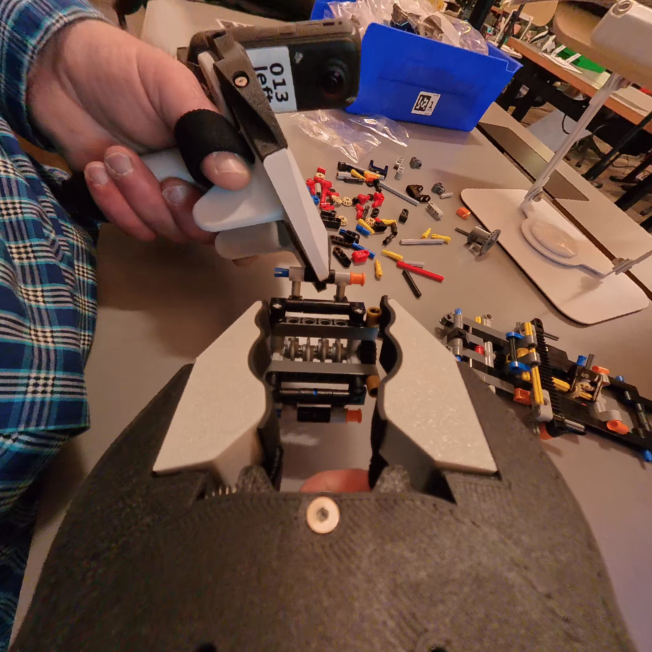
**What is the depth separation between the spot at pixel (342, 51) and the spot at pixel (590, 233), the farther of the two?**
roughly 22.7 cm

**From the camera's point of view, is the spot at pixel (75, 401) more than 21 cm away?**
no

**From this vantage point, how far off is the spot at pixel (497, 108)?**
roughly 65.8 cm

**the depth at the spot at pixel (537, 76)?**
roughly 164.4 cm

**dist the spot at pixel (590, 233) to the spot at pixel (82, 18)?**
roughly 57.9 cm

